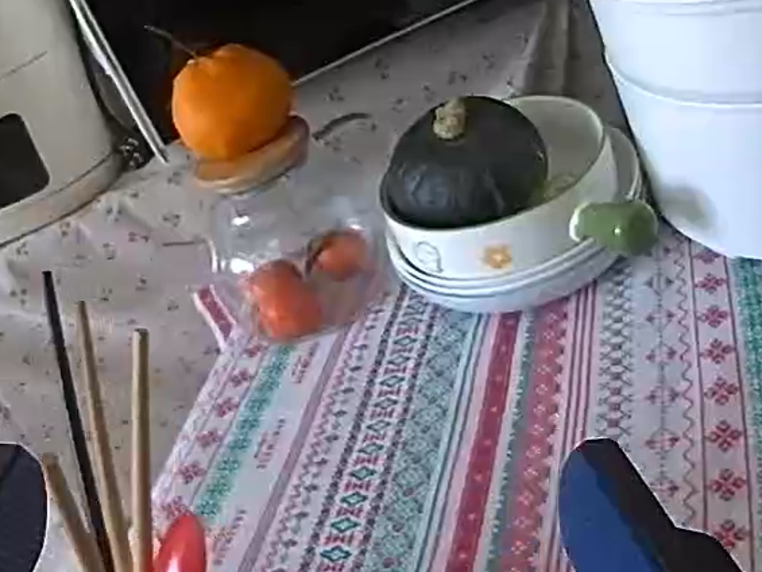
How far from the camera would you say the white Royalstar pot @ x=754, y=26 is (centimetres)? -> I'd estimate 33.2 cm.
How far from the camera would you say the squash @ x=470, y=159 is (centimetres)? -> I'd estimate 47.4 cm.
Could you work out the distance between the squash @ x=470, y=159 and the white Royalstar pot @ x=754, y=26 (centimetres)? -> Approximately 18.7 cm.
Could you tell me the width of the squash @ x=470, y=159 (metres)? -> I'd estimate 0.098 m.
